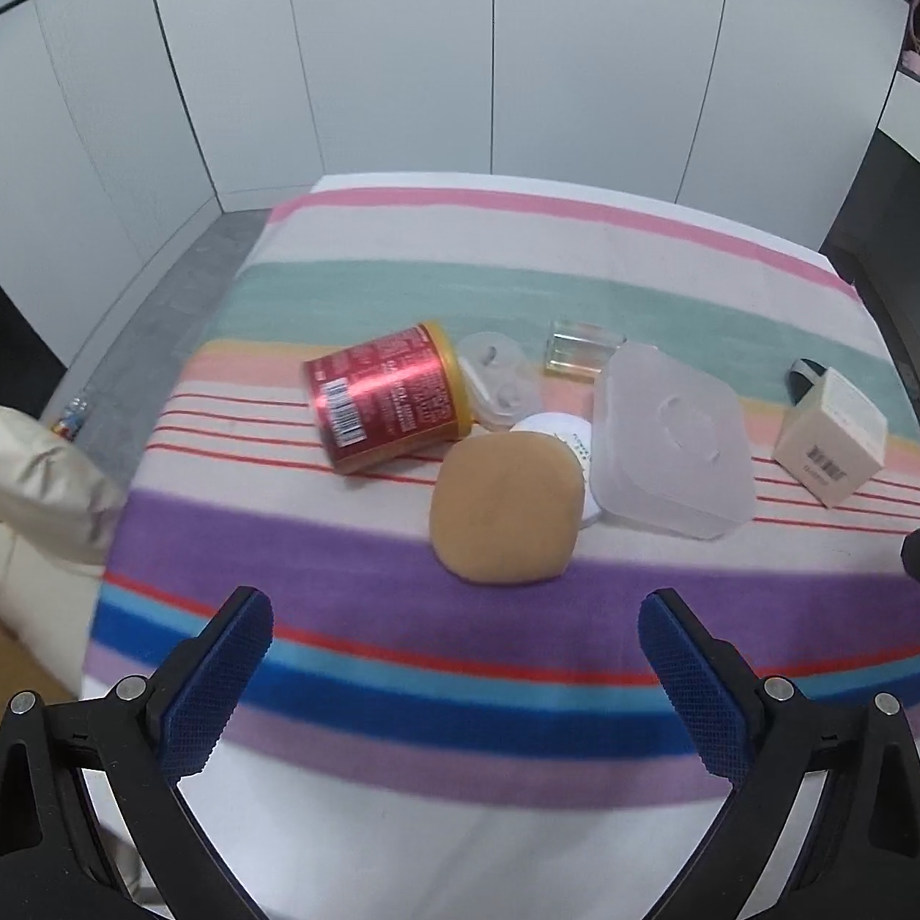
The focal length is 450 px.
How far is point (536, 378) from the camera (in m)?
0.231
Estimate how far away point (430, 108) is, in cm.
86.5
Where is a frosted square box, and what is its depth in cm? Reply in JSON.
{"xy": [674, 439], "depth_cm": 18.5}
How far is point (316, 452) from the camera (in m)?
0.223
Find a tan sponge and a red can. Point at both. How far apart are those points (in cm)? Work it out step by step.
Tan sponge: at (505, 518), depth ~ 17.6 cm
Red can: at (387, 398), depth ~ 17.9 cm
Gap across the image ~ 6.7 cm
Depth gap = 17.9 - 17.6 = 0.3 cm
Distance = sqrt(gap across the image**2 + depth gap**2) = sqrt(6.7**2 + 0.3**2) = 6.7 cm
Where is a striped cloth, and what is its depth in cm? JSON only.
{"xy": [385, 703], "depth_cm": 16.7}
